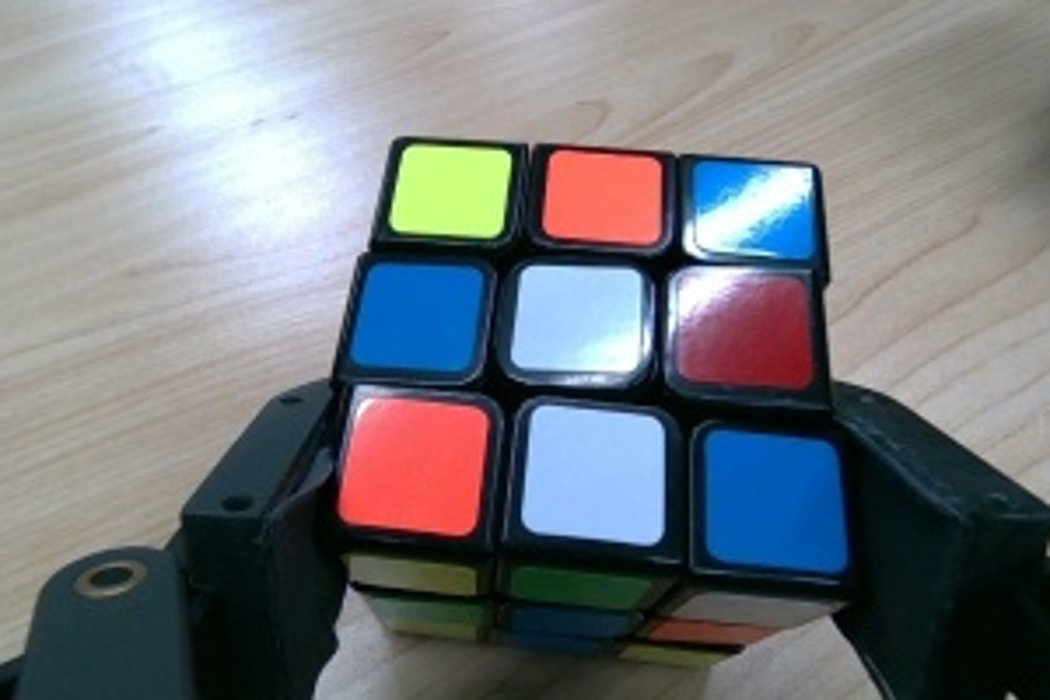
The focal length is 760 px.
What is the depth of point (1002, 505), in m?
0.061
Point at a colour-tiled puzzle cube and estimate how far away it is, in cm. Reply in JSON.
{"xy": [593, 498], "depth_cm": 6.9}
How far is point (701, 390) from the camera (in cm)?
7.4
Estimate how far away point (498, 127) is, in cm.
21.7
